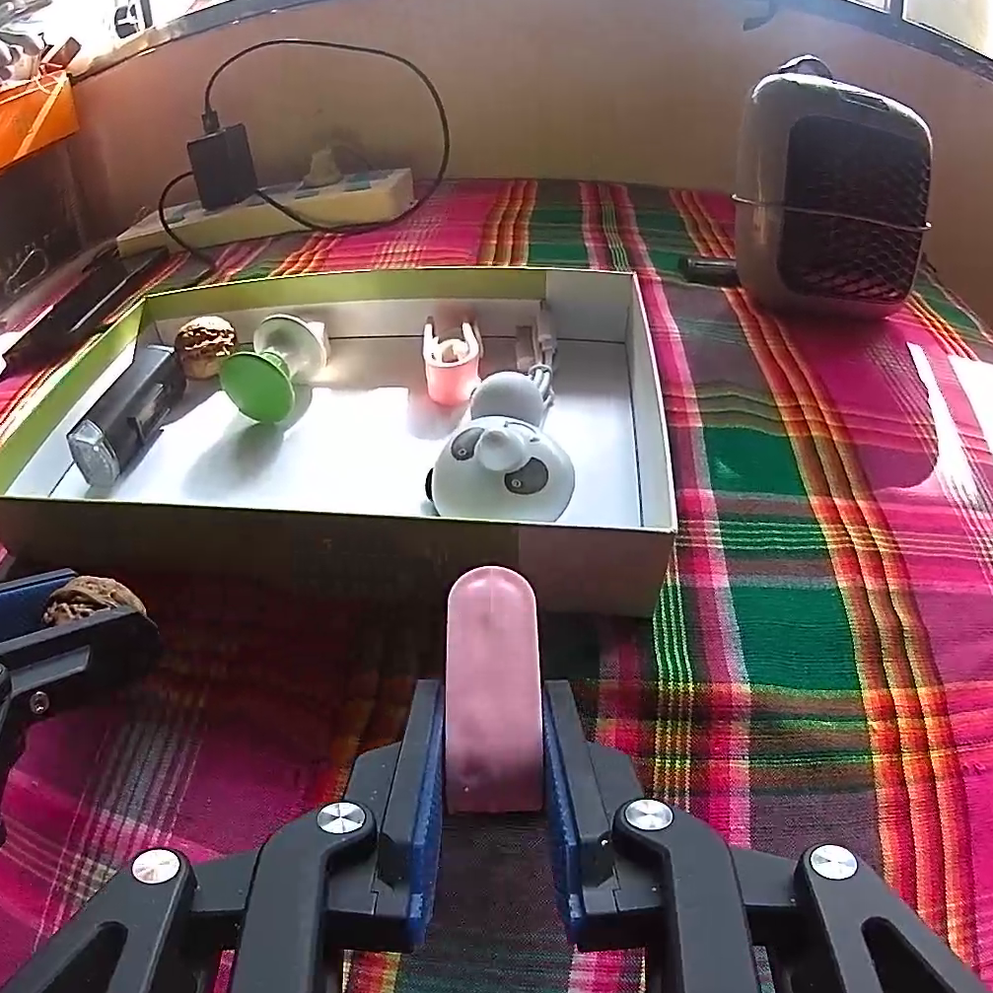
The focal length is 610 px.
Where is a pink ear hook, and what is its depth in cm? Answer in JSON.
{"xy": [448, 360], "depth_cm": 22.9}
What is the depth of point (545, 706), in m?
0.112
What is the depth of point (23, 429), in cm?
19.2
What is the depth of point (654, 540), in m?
0.139
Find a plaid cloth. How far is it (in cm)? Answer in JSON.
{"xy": [913, 645], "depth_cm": 14.9}
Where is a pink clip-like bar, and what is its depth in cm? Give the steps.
Position in the image: (491, 609)
Edge pixels: (445, 689), (540, 689)
Apparent size = 540 − 445 = 95 px
Physical size ≈ 1.7 cm
Distance = focal length × physical size ÷ apparent size = 610 × 1.7 ÷ 95 = 10.9 cm
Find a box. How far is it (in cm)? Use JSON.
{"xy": [201, 512], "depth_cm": 15.1}
